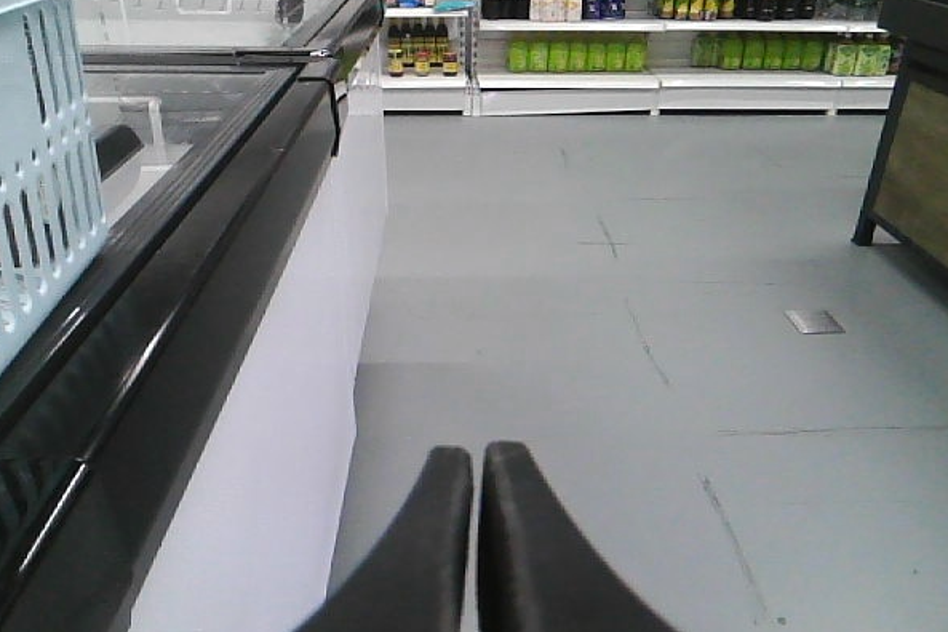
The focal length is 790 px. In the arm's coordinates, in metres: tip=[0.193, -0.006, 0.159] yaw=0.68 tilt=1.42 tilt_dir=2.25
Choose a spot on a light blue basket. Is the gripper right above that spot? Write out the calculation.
Light blue basket: at (35, 143)
Going straight down, the gripper lands at: (483, 495)
Offset right in the image ≈ -0.185 m
Offset up in the image ≈ 0.239 m
Image right, in the arm's axes = (cos(yaw), sin(yaw)) = (cos(0.68), sin(0.68)) = (0.778, 0.629)
Image up, in the arm's axes = (-sin(yaw), cos(yaw)) = (-0.629, 0.778)
Move = offset right · image right + offset up · image up = -0.185 · (0.778, 0.629) + 0.239 · (-0.629, 0.778) = (-0.294, 0.070) m
Goal = tip + move = (0.193, -0.006) + (-0.294, 0.070) = (-0.101, 0.064) m
Length of the move = √((-0.294)² + 0.070²) = 0.302 m
Lined up (within 0.02 m)? 0.302 ≥ 0.02, so no
